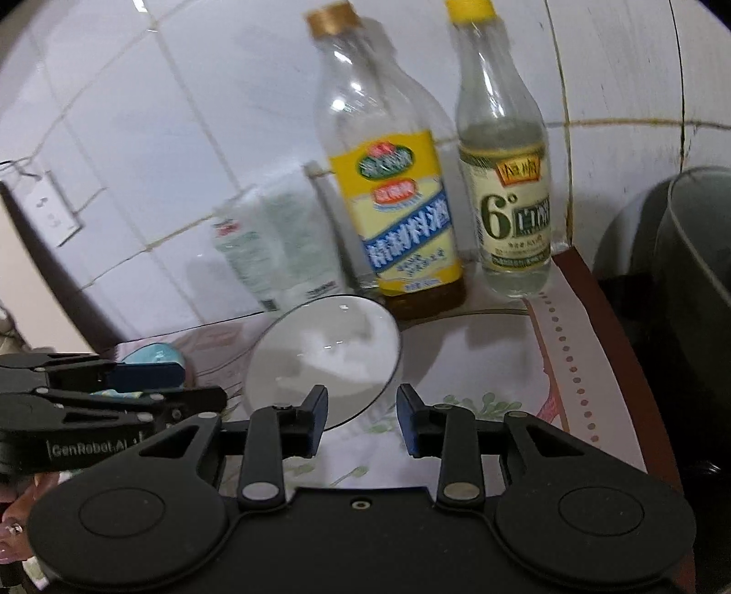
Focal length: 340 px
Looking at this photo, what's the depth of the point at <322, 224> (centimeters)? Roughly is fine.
28cm
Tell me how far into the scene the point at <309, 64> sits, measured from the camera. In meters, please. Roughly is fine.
0.21m
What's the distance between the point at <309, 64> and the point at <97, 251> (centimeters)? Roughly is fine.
35cm
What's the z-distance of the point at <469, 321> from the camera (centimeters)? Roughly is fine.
28cm
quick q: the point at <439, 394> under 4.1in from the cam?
no
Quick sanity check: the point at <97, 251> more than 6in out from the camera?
yes
